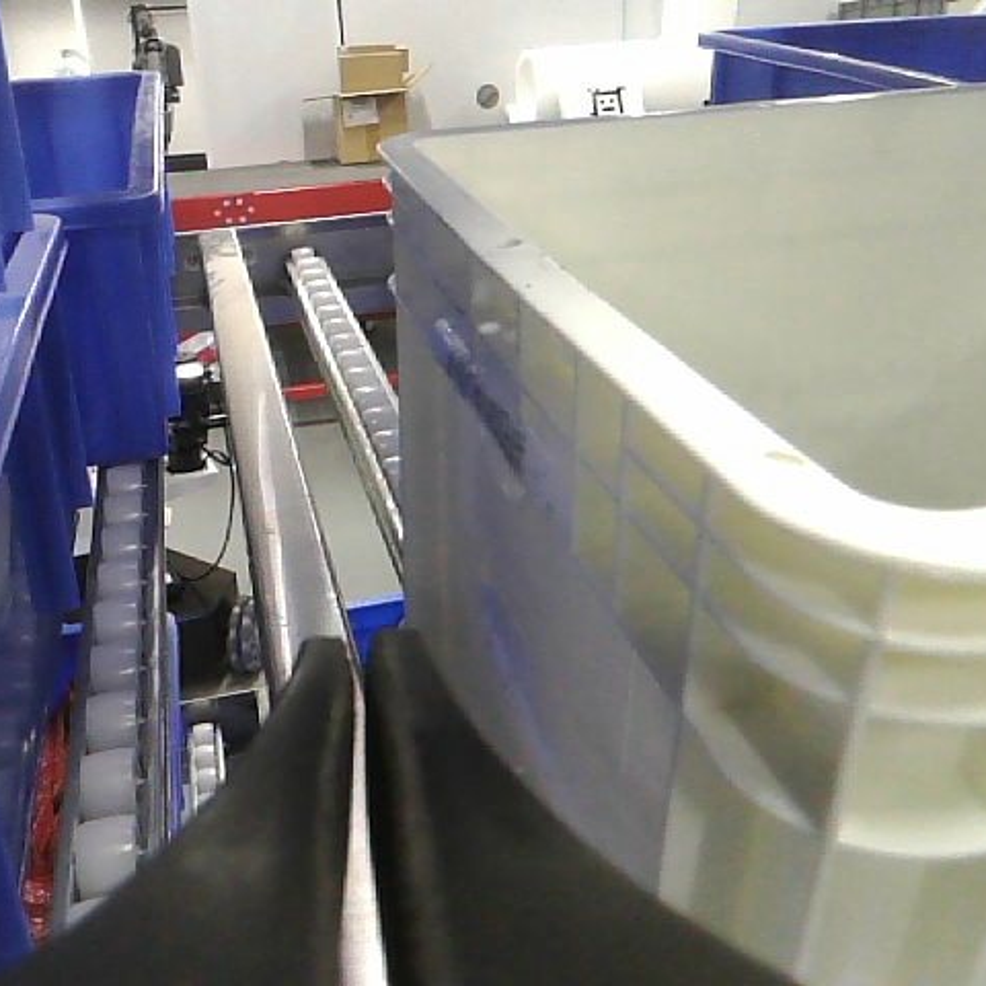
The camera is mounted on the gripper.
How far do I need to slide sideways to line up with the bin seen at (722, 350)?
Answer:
Right 157 mm.
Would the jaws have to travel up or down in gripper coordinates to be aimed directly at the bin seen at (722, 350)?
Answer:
Down.
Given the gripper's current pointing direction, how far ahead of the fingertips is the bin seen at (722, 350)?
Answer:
About 302 mm.
